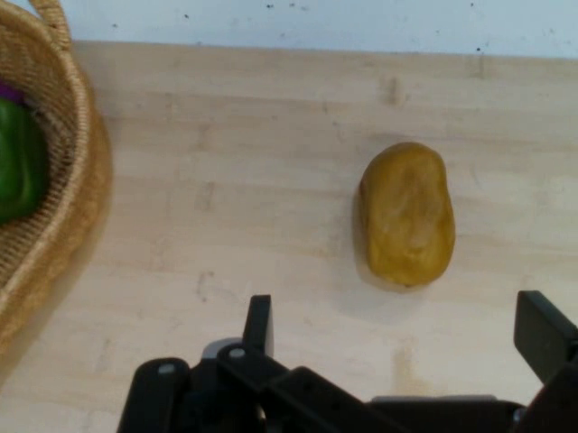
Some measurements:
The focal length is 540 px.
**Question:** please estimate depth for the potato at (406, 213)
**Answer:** 33.8 centimeters

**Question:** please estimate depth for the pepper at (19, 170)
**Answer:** 38.9 centimeters

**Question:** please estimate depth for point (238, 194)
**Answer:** 41.5 centimeters

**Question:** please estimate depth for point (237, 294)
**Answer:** 38.8 centimeters

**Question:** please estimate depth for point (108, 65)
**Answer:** 47.1 centimeters

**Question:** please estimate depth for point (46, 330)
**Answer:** 39.7 centimeters

